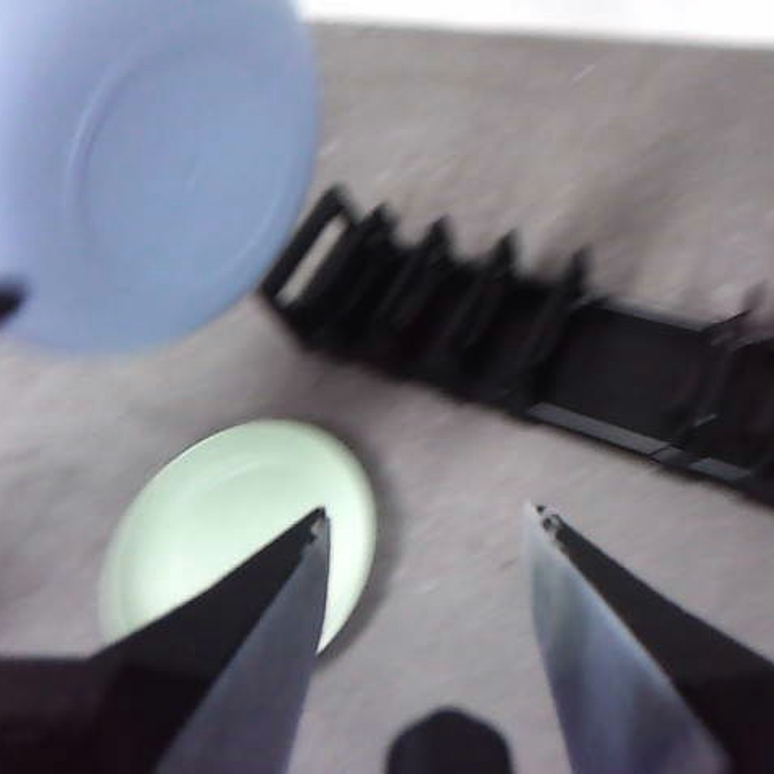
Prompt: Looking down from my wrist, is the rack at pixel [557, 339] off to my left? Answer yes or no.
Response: No.

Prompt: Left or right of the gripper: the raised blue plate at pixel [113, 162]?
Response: left

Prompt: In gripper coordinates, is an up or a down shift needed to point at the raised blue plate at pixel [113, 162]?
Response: up

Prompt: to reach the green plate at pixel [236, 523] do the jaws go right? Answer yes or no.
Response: No.

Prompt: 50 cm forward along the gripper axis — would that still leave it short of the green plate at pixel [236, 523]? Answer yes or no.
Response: No.

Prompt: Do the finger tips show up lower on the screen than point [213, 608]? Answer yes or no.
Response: No.

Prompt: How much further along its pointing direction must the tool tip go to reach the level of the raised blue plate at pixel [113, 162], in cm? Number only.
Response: 18.2

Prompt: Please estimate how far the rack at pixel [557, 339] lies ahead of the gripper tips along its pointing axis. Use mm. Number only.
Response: 395

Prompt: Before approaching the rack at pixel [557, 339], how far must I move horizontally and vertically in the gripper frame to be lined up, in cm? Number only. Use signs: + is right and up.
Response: (8.7, -9.0)

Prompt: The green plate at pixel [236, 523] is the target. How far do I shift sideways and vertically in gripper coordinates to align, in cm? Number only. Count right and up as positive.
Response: (-15.1, -22.1)

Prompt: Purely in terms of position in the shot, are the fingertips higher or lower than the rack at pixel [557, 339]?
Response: Lower.

